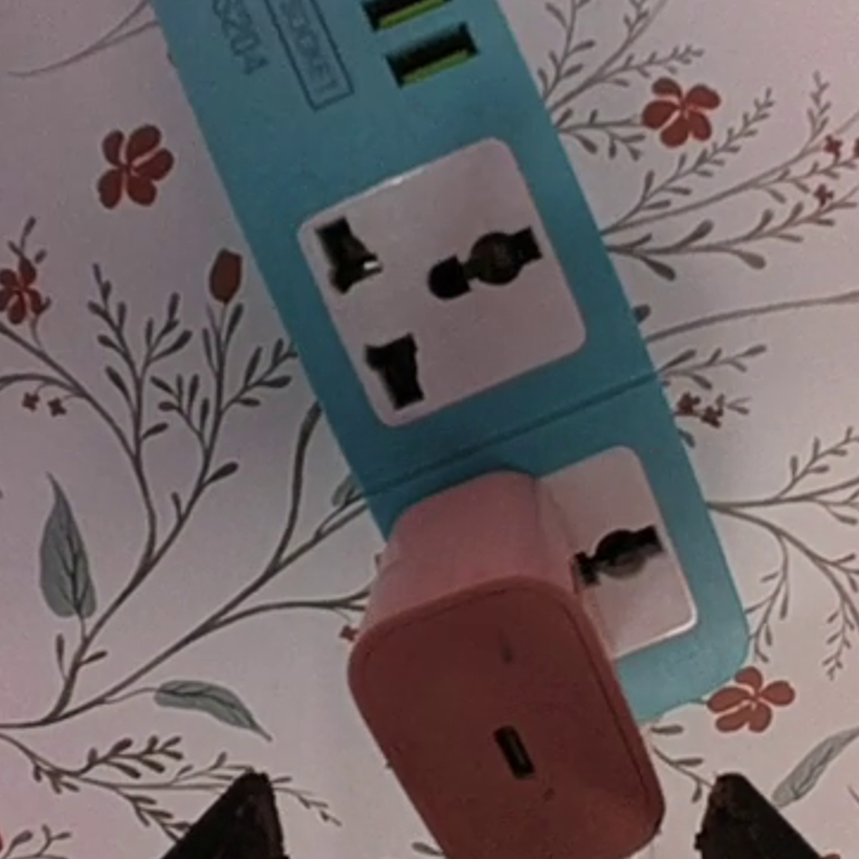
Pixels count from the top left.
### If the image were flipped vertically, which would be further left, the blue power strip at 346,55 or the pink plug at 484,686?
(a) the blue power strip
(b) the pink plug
a

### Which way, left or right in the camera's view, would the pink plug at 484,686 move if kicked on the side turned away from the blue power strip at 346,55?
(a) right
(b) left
b

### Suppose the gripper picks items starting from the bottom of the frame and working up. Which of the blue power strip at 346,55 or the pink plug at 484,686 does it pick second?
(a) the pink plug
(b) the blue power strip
b

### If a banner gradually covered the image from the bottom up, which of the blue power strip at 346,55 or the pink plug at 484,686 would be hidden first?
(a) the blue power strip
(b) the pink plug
b

